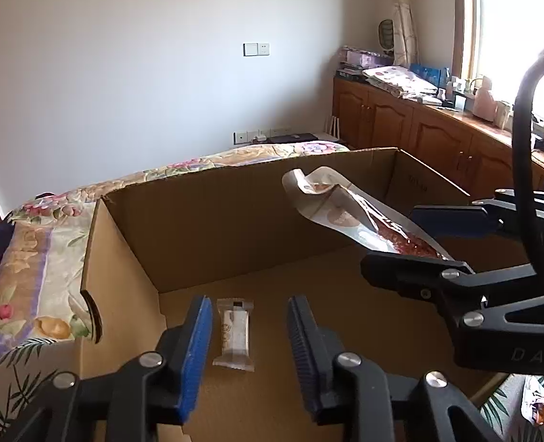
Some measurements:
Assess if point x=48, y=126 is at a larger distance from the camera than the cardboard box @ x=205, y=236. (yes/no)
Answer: yes
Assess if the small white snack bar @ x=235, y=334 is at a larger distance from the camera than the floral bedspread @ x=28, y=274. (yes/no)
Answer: no
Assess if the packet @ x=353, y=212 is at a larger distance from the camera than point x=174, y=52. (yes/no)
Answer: no
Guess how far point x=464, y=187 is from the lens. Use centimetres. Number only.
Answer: 118.2
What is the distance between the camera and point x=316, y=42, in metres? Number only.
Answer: 1.716
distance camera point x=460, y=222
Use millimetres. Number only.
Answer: 150
